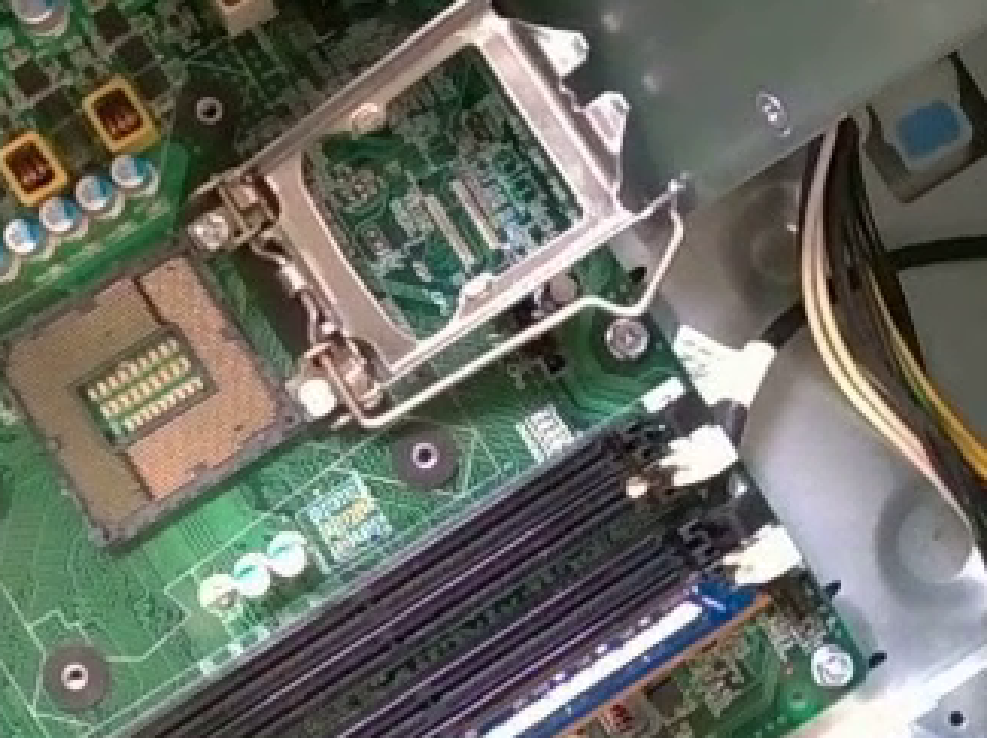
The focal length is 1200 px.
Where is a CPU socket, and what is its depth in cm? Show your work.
Location: (153, 387)
Edges: (85, 296), (206, 490)
Apparent span = sqrt((206 - 85)^2 + (490 - 296)^2) = 229 px
Physical span: about 4.1 cm
Distance = focal length * physical span / apparent span = 1200 * 4.1 / 229 = 21.5 cm
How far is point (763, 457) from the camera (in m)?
0.23
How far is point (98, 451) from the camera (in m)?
0.22
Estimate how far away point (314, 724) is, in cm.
21.4
